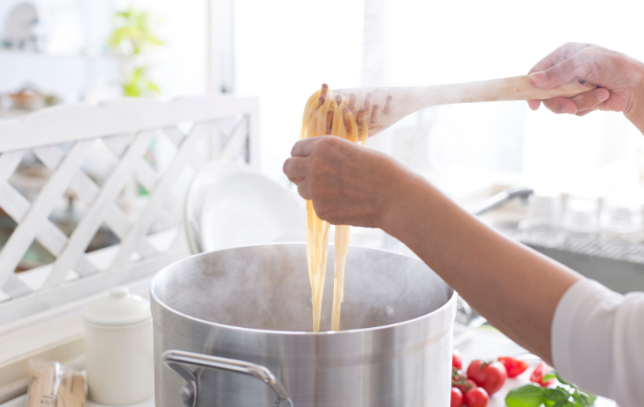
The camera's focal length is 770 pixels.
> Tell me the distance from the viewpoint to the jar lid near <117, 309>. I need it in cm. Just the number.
97.9
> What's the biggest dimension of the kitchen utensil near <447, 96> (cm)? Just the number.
29.1
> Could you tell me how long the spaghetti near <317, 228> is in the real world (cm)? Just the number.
27.5
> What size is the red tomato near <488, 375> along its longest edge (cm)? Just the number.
5.4
